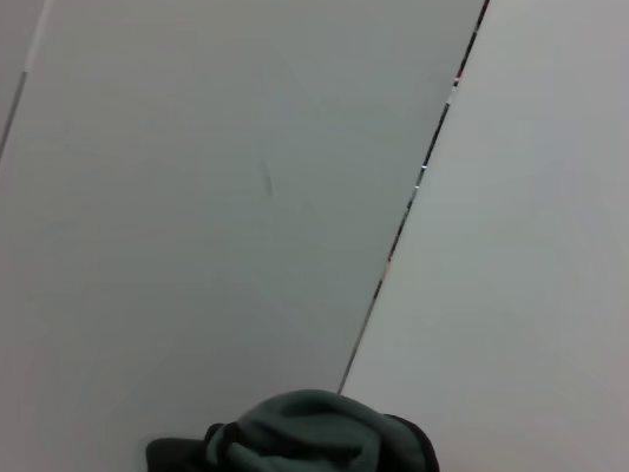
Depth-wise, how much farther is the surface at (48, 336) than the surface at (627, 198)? About 10.6 centimeters
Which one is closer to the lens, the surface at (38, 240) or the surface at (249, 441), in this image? The surface at (249, 441)
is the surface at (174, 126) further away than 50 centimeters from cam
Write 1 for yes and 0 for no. 1
